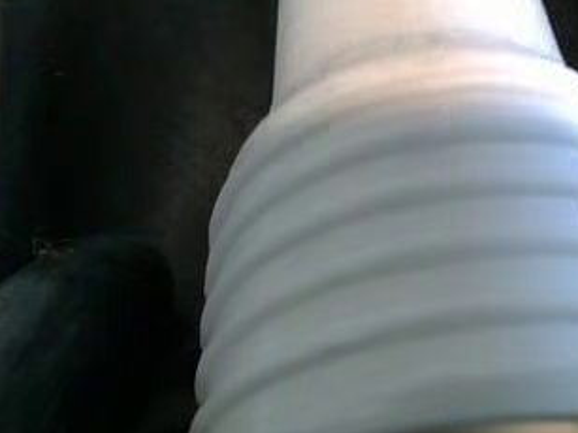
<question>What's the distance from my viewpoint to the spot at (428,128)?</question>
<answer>The camera is 6.2 cm from the spot at (428,128).</answer>
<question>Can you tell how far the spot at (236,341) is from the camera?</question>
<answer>I'd say 6.3 cm.</answer>
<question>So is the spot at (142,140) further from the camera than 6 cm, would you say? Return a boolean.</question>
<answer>true</answer>
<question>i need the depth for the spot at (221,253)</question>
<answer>Roughly 7.3 cm.</answer>
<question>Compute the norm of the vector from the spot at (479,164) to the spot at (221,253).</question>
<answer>They're about 2.6 cm apart.</answer>
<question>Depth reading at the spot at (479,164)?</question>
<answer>Its depth is about 6.0 cm.</answer>
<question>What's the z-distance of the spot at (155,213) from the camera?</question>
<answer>The depth is 11.1 cm.</answer>
